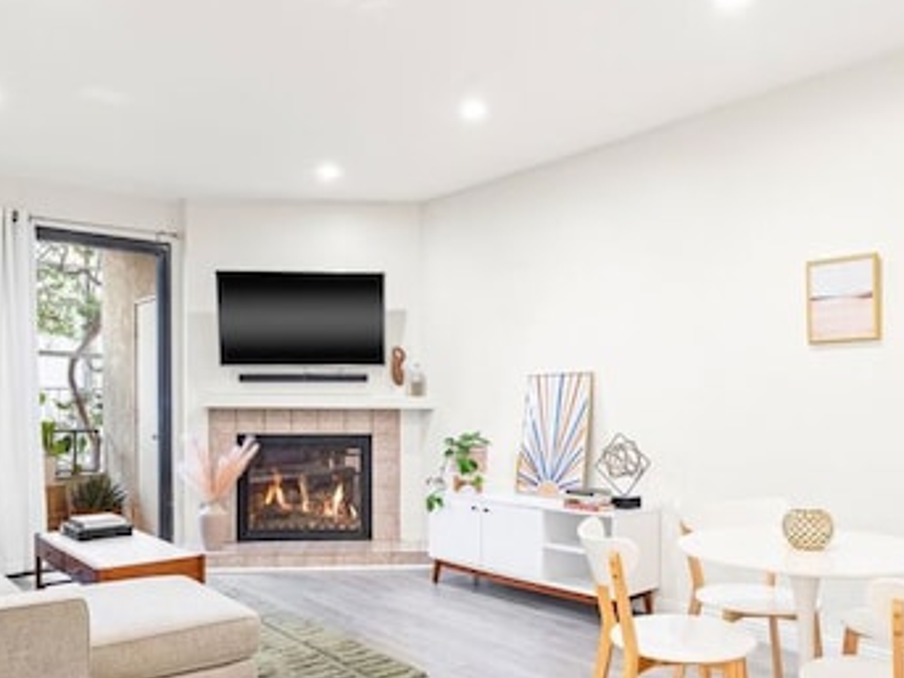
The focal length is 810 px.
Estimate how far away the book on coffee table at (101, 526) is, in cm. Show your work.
Edges: (60, 530), (132, 523)
Physical size ~ 36.8 cm
Size in the image = sqrt((132 - 60)**2 + (530 - 523)**2) = 72 px
Distance from the camera = focal length * physical size / size in the image = 810 * 36.8 / 72 = 414.0 cm
